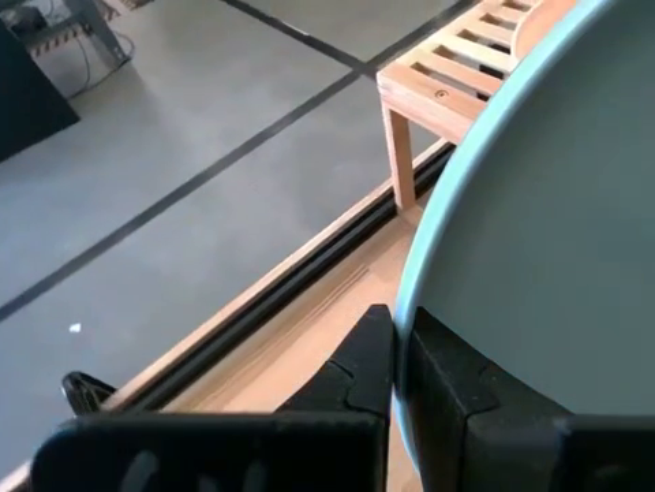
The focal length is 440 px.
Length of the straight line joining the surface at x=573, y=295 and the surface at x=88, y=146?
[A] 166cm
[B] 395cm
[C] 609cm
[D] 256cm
[D]
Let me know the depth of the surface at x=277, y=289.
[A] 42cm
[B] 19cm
[A]
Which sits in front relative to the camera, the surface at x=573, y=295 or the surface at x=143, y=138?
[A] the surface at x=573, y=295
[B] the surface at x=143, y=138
[A]
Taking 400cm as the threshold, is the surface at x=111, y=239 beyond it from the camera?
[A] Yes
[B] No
[B]
